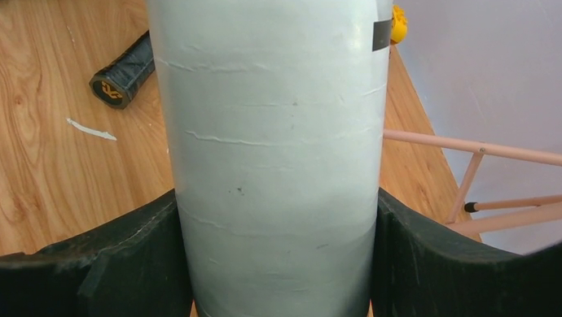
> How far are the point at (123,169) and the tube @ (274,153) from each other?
Around 0.214 metres, point to point.
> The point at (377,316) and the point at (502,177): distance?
Estimated: 0.644 metres.
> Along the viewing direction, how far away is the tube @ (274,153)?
Looks like 0.075 metres.
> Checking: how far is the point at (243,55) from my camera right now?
0.067 metres or so.
